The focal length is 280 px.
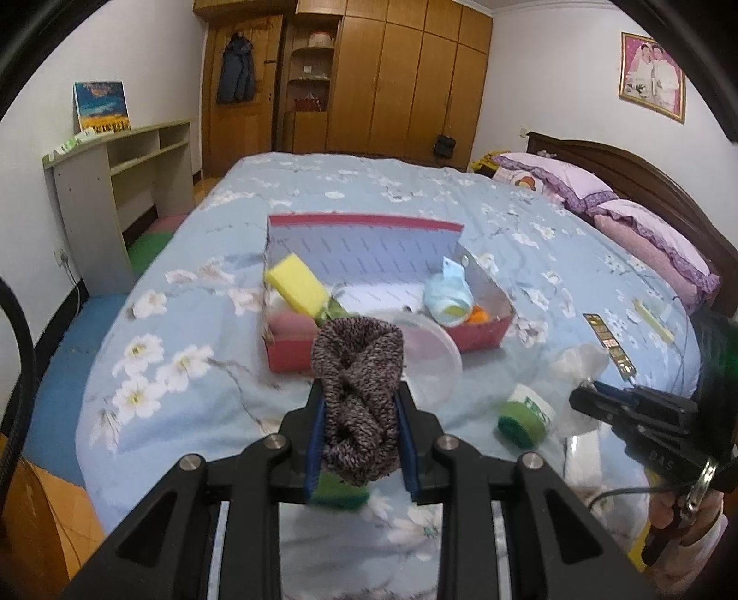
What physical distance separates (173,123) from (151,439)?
5.947 feet

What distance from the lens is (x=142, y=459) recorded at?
0.167m

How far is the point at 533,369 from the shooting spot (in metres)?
0.296

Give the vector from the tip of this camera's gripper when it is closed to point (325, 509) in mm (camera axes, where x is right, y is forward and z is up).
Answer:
(-22, 38, -105)

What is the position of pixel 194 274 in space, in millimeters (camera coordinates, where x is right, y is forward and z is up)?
(-236, 362, 59)

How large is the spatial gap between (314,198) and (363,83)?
238.6 cm

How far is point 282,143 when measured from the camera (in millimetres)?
2643

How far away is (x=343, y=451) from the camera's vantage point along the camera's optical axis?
3.72 inches

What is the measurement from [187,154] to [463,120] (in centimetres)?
270.9

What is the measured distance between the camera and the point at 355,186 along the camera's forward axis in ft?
2.600

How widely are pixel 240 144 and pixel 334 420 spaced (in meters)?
3.408

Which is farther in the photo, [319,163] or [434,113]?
[434,113]

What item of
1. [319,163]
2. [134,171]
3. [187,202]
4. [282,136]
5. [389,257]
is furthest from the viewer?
[282,136]

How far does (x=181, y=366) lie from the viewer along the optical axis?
0.782ft

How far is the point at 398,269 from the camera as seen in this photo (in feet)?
1.380

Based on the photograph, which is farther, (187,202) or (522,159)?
(187,202)

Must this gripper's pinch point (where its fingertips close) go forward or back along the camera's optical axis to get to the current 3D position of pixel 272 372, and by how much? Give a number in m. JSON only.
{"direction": "forward", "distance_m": 0.127}

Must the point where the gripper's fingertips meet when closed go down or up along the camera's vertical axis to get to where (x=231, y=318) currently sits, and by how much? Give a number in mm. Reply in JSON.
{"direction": "up", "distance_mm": 31}

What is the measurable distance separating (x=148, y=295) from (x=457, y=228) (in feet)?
1.498

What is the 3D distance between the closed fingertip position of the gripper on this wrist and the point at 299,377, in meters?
0.139

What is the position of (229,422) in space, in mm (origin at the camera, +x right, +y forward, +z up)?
(-109, 211, -91)

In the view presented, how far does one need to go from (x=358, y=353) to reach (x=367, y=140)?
2939 millimetres

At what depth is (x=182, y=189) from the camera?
5.503 ft

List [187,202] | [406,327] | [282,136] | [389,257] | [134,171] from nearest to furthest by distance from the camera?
[406,327]
[389,257]
[134,171]
[187,202]
[282,136]

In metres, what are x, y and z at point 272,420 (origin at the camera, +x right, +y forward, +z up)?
(-0.071, 0.219, -0.088)

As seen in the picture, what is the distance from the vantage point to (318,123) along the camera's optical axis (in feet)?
7.725

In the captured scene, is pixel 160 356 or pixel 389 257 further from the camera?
pixel 389 257
